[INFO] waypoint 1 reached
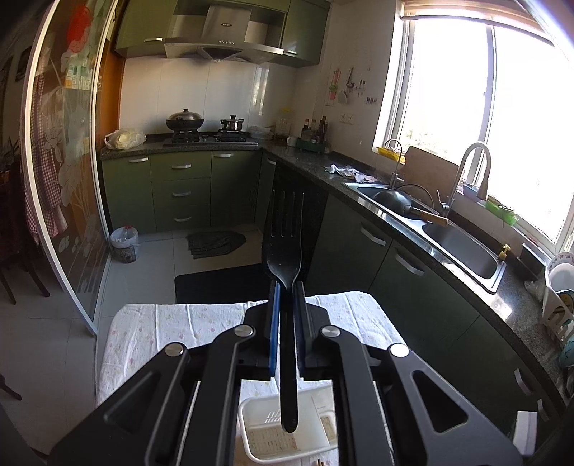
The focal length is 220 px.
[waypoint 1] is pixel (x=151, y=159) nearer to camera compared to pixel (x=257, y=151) Yes
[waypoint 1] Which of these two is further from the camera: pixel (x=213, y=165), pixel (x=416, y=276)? pixel (x=213, y=165)
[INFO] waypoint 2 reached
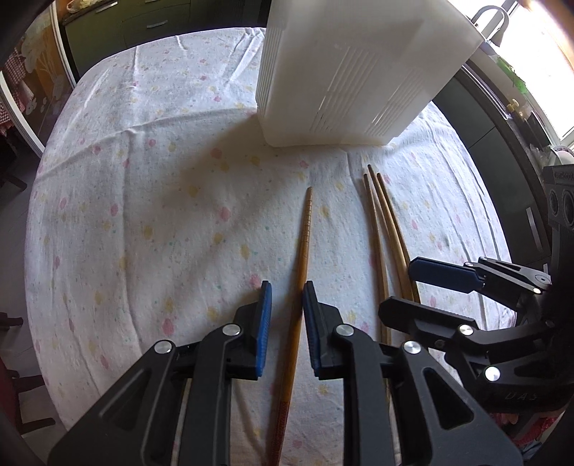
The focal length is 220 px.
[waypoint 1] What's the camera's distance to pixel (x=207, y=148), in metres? 1.47
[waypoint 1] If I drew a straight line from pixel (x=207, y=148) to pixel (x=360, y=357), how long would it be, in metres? 1.66
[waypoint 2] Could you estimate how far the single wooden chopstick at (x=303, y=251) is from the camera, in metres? 0.14
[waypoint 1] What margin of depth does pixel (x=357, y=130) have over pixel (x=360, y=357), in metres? 1.40
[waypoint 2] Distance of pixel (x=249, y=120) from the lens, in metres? 0.17
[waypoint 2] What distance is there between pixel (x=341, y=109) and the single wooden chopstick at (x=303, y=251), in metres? 0.10
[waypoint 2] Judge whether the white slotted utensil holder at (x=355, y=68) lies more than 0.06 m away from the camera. Yes
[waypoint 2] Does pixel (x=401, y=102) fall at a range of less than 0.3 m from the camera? Yes
